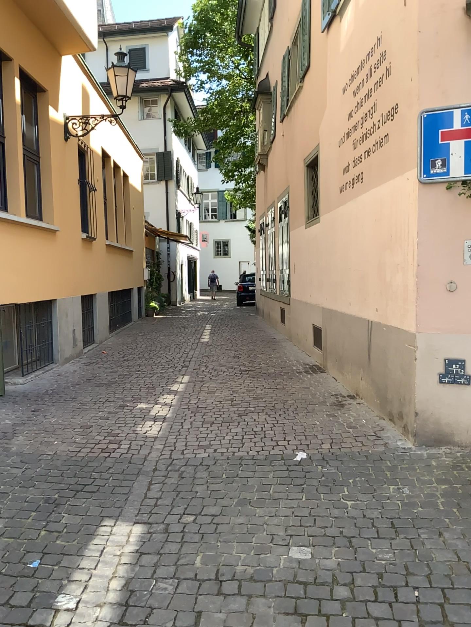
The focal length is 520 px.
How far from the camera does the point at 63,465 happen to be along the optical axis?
3.94 m

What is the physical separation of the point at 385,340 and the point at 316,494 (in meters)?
1.83

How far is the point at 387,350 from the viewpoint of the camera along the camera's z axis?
467cm

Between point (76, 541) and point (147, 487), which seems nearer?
point (76, 541)

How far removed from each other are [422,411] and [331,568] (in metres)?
2.05

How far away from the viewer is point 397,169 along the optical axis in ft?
14.3

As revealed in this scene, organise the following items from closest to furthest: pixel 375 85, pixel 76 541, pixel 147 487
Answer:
pixel 76 541 → pixel 147 487 → pixel 375 85

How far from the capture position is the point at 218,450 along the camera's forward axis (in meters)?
4.27

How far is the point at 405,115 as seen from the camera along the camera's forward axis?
4.17m

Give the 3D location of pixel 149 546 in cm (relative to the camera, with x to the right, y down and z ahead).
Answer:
(-47, 128, 284)

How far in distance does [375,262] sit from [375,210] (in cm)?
47

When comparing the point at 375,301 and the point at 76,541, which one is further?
the point at 375,301

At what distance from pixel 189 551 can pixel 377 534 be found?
3.37 ft

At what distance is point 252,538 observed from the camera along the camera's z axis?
2.87 metres

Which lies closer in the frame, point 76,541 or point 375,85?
point 76,541

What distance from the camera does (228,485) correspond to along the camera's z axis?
3588 millimetres

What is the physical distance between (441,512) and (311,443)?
1.44 meters

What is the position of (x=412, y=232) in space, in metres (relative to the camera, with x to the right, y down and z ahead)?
(1.41, -0.64, 4.21)

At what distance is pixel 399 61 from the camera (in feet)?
13.9

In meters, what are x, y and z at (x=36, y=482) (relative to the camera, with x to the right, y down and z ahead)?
(-1.38, 1.19, 3.62)

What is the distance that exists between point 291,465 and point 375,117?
3190 mm

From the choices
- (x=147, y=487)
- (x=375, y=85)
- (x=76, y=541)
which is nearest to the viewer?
(x=76, y=541)

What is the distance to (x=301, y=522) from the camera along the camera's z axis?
9.95 feet
